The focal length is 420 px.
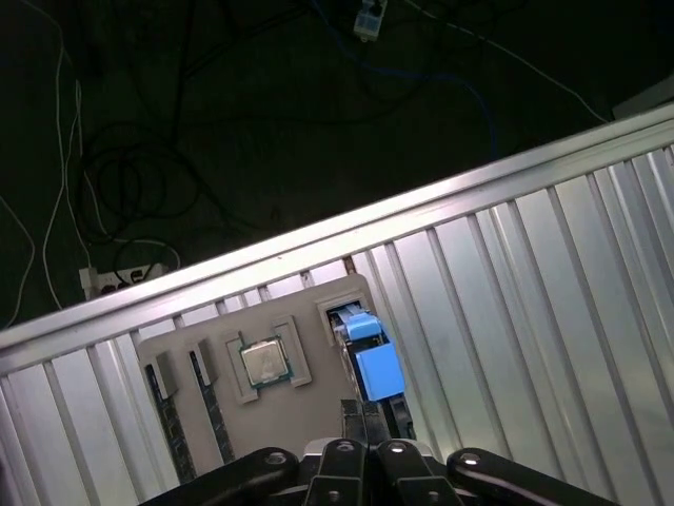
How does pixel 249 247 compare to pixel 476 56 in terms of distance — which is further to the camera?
pixel 476 56

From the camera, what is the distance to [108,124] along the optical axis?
3.905 ft

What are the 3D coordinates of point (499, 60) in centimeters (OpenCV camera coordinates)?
(48.7, -59.3, 123.7)

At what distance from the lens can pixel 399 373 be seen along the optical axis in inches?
8.42

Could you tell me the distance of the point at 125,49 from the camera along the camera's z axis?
3.901ft

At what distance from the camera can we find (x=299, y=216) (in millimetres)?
1198

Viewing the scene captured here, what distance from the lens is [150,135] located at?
1.19 m

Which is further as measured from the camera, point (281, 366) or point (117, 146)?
point (117, 146)

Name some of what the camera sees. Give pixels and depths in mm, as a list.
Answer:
- square processor chip (263,365): 348 mm
- disk (378,365): 213 mm
- grey fixture tray (316,422): 360 mm

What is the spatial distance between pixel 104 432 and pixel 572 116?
1.40m

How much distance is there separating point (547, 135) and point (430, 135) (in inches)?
13.99

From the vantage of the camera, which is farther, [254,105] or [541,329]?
[254,105]

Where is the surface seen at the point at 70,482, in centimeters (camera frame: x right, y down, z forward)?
(-23.3, 19.5, 35.9)

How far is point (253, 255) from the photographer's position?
1.213ft

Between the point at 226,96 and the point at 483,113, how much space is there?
2.480ft

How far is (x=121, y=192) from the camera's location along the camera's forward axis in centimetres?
119.0

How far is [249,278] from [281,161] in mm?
887

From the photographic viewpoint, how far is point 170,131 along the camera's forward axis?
1.19 m
